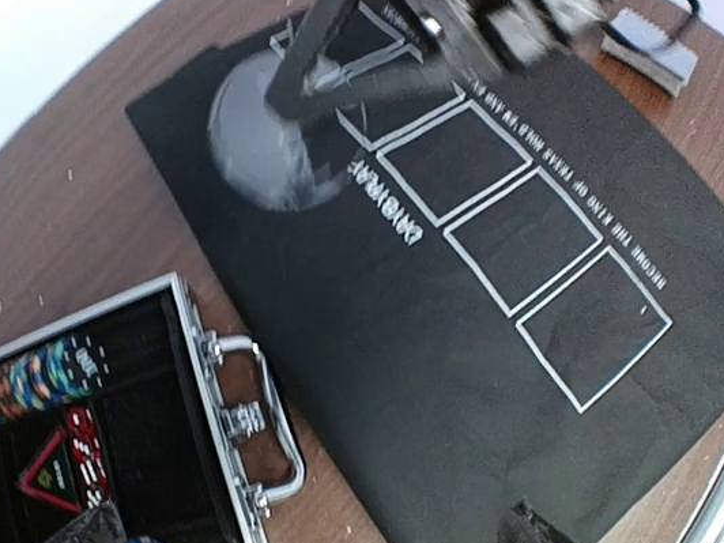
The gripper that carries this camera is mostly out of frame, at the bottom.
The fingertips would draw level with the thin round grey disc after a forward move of 0.113 m.
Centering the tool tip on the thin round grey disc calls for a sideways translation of 0.022 m left.
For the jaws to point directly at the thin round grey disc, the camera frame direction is up.
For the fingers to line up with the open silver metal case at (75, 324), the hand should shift 0.164 m left.
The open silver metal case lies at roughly 0.292 m from the camera.
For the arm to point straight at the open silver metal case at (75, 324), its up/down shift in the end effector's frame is 0.049 m down.
